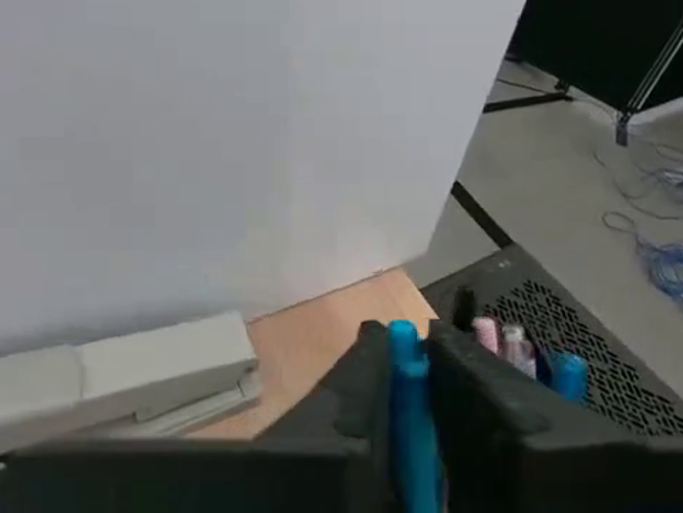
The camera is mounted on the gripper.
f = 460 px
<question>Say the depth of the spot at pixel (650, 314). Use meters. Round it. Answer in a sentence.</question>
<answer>From where the picture was taken, the spot at pixel (650, 314) is about 1.42 m away.</answer>
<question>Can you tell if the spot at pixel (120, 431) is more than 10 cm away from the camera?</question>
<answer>yes</answer>
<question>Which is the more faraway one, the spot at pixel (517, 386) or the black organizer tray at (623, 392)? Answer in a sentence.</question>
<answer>Checking the spot at pixel (517, 386) against the black organizer tray at (623, 392), the farther from the camera turns out to be the black organizer tray at (623, 392).</answer>
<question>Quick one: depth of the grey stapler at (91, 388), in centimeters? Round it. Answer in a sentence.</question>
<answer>Along the camera's viewing axis, the grey stapler at (91, 388) is 16 cm out.</answer>
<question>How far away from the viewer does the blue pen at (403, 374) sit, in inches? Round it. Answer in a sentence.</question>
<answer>Along the camera's viewing axis, the blue pen at (403, 374) is 4 in out.</answer>
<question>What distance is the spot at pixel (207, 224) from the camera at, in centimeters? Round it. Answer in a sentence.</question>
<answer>The depth of the spot at pixel (207, 224) is 17 cm.</answer>
